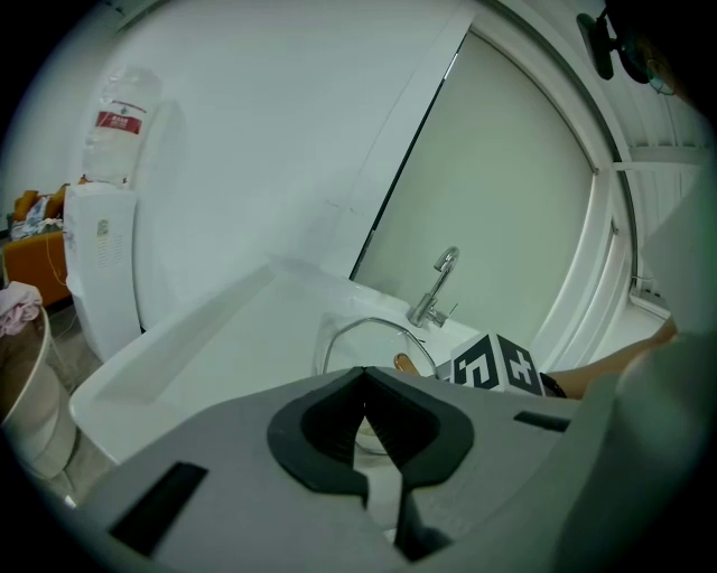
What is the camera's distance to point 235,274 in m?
0.316

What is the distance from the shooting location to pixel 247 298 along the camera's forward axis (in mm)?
300

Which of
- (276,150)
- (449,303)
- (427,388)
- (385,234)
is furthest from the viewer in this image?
(449,303)

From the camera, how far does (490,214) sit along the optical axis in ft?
2.099

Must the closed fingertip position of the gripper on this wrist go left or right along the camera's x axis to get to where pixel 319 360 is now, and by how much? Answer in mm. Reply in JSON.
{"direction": "left", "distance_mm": 78}

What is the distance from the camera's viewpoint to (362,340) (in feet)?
1.457

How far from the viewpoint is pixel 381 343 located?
1.501 feet

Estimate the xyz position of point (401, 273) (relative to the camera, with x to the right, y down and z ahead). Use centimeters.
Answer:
(17.1, -4.8, 68.3)

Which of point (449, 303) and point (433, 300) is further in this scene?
point (449, 303)

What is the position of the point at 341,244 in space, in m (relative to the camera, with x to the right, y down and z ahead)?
(-0.056, -0.120, 0.488)

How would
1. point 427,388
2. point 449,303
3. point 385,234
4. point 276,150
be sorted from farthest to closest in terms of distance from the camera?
point 449,303 > point 385,234 > point 276,150 > point 427,388

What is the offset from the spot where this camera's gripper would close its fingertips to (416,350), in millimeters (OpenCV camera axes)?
(153, 136, 346)

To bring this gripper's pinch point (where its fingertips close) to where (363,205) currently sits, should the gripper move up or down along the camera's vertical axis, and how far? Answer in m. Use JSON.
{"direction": "up", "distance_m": 0.282}

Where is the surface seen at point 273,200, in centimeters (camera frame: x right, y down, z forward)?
(-25.2, -24.7, 43.5)

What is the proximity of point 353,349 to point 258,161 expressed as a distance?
616mm

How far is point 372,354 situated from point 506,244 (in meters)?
0.849

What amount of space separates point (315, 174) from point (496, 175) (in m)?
0.818

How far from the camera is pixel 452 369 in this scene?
156 mm

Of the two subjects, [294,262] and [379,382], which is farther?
[294,262]

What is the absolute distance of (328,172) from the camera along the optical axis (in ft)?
1.387

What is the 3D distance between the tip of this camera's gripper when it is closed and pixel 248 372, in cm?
16.5

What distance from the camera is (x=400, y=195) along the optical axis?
59.5cm

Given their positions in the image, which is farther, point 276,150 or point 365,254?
point 365,254

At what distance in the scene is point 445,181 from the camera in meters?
0.589

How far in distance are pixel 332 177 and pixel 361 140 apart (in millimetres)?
141

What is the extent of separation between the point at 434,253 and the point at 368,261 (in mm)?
282

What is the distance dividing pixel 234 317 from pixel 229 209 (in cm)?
40.2
